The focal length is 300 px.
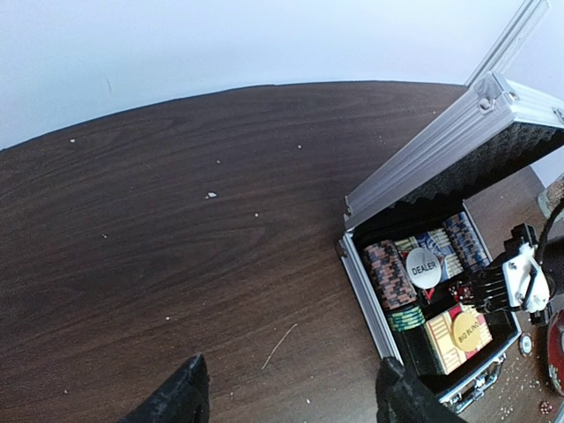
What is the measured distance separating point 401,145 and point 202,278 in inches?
14.19

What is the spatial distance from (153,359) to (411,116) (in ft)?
1.784

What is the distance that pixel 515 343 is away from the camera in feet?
1.064

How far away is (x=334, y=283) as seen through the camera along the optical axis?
308 millimetres

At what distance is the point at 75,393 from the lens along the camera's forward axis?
0.627 feet

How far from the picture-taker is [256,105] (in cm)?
41.0

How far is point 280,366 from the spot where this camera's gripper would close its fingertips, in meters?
0.182

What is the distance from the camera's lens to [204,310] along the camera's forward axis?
0.863ft

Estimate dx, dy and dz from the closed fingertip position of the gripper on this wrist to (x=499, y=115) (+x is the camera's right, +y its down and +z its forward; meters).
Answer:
(0.111, -0.109, 0.032)

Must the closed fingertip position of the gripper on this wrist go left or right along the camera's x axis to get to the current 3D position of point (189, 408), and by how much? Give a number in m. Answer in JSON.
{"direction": "left", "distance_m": 0.032}

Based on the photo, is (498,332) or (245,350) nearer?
(245,350)

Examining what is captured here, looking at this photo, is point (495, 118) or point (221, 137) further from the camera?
point (221, 137)

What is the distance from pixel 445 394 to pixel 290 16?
502 mm

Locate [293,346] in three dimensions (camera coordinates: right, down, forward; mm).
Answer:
(4, 121, 267)

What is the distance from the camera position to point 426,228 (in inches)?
13.40

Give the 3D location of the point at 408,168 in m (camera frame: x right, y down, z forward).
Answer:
(0.086, -0.037, 0.201)

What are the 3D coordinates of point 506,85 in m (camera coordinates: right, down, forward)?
(0.119, -0.075, 0.122)

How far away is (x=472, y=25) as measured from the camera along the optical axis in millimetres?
486

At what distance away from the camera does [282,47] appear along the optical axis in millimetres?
397

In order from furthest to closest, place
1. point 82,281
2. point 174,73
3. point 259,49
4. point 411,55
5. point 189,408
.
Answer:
point 411,55
point 259,49
point 174,73
point 82,281
point 189,408

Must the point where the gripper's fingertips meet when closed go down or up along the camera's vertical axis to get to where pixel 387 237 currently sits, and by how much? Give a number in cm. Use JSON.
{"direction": "up", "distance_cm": 3.5}

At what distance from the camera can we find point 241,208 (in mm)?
323

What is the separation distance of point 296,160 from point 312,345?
0.736 feet

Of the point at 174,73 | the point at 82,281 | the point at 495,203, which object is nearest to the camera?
the point at 82,281

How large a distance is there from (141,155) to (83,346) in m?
0.226

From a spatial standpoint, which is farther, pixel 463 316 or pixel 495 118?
pixel 463 316

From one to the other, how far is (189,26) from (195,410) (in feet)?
1.277
